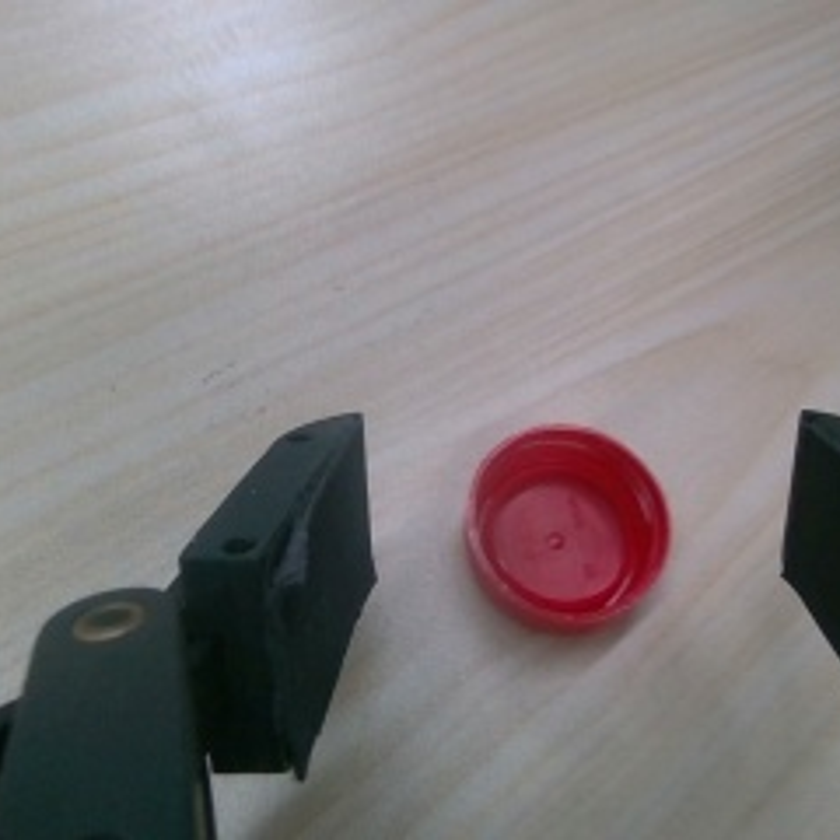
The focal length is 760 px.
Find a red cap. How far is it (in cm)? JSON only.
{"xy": [565, 509], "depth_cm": 13.3}
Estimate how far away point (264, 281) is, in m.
0.15
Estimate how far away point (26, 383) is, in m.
0.13
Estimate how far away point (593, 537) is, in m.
0.13
